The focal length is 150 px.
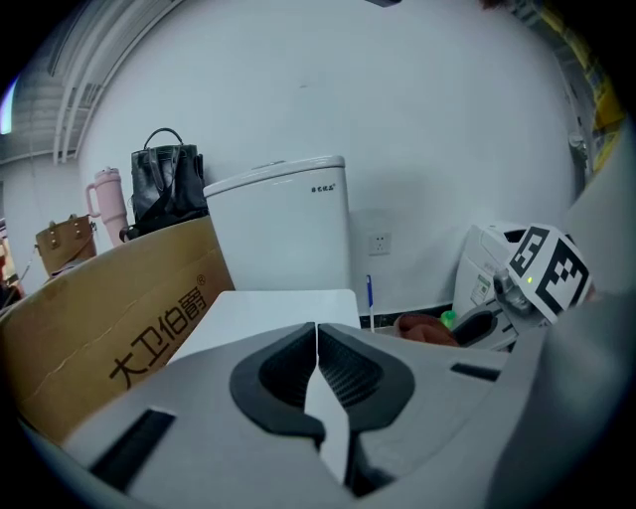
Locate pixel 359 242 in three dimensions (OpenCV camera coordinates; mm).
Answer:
(158, -41, 550)

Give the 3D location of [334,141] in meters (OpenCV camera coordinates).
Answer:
(0.057, -0.372, 0.432)

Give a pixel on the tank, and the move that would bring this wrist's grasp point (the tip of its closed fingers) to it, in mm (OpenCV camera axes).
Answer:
(283,224), offset (-83, -118, 221)

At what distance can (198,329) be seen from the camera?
10.40 inches

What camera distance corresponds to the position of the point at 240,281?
1.332 feet

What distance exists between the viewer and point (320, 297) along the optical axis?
0.316 metres

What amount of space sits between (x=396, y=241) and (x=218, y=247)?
0.664 metres

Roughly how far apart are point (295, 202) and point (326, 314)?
23.9 cm

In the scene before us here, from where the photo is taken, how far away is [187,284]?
350 mm

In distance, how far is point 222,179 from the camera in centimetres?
50.3

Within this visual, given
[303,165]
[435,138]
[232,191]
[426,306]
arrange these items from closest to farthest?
[303,165] < [232,191] < [435,138] < [426,306]

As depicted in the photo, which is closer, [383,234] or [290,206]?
[290,206]

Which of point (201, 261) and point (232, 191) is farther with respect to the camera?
point (201, 261)

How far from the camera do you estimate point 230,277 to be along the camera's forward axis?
1.709 ft

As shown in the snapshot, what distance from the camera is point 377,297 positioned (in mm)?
632

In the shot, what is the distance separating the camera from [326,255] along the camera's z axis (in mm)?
351

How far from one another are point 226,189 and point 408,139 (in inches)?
23.49

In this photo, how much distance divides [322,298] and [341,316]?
6.3 cm
